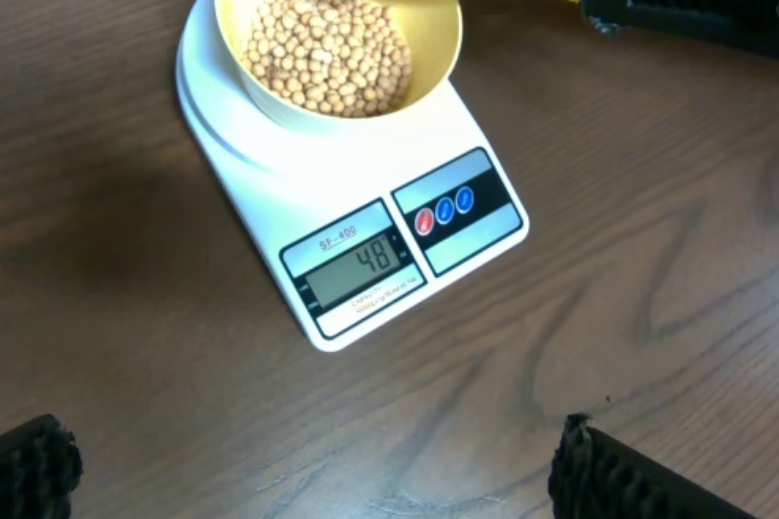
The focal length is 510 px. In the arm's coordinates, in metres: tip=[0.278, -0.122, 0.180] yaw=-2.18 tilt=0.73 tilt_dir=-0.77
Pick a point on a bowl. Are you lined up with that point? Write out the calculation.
Bowl: pixel (434, 44)
Going straight down, the gripper lands at: (268, 424)
Error right in the image ~ 0.076 m
Error up in the image ~ 0.192 m
Image right, in the arm's axes = (cos(yaw), sin(yaw)) = (cos(-2.18), sin(-2.18)) = (-0.572, -0.820)
Image up, in the arm's axes = (-sin(yaw), cos(yaw)) = (0.820, -0.572)
Move = error right * image right + error up * image up = 0.076 * (-0.572, -0.820) + 0.192 * (0.820, -0.572) = (0.114, -0.172) m
New position = tip + move = (0.278, -0.122) + (0.114, -0.172) = (0.392, -0.294) m
Length of the move = sqrt(0.114**2 + (-0.172)**2) = 0.206 m
Lined up (within 0.02 m)? 0.206 >= 0.02, so no
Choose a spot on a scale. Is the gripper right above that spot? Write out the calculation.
Scale: pixel (382, 210)
Going straight down, the gripper lands at: (268, 424)
Error right in the image ~ 0.058 m
Error up in the image ~ 0.116 m
Image right, in the arm's axes = (cos(yaw), sin(yaw)) = (cos(-2.18), sin(-2.18)) = (-0.572, -0.820)
Image up, in the arm's axes = (-sin(yaw), cos(yaw)) = (0.820, -0.572)
Move = error right * image right + error up * image up = 0.058 * (-0.572, -0.820) + 0.116 * (0.820, -0.572) = (0.062, -0.114) m
New position = tip + move = (0.278, -0.122) + (0.062, -0.114) = (0.340, -0.236) m
Length of the move = sqrt(0.062**2 + (-0.114)**2) = 0.130 m
Lined up (within 0.02 m)? 0.130 >= 0.02, so no
